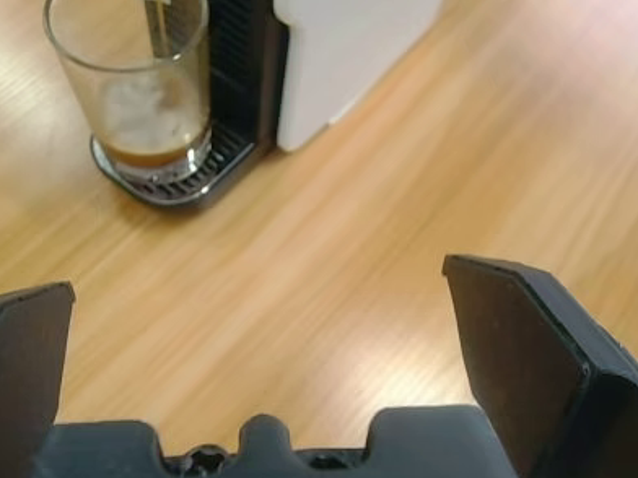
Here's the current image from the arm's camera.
**Which has the lower depth value, pixel (122, 410) or pixel (536, 228)? Answer in a sentence.**
Of pixel (122, 410) and pixel (536, 228), the camera is closer to pixel (122, 410).

**Camera-to-coffee near (155, 155) range, in m? Answer in a sentence.**
The coffee near (155, 155) appears at a camera distance of 0.255 metres.

**Give the depth of pixel (36, 189) relative to the camera. In m, please. Answer in a sentence.**
Along the camera's viewing axis, pixel (36, 189) is 0.287 metres out.

**How far away from the viewer does pixel (541, 194) sit, in m? Answer in a sentence.**
The distance between the lens and pixel (541, 194) is 0.345 metres.

**Which of these two is further from the camera: pixel (10, 20), pixel (147, 73)? Answer in a sentence.**
Of pixel (10, 20) and pixel (147, 73), the one farther from the camera is pixel (10, 20).

**What's the depth to pixel (487, 184), in m? Answer in a sentence.**
Pixel (487, 184) is at a depth of 0.342 metres.

**Straight-line distance, the coffee near (155, 155) to pixel (36, 189), in m? Answer in a sentence.**
The straight-line distance between the coffee near (155, 155) and pixel (36, 189) is 0.094 metres.

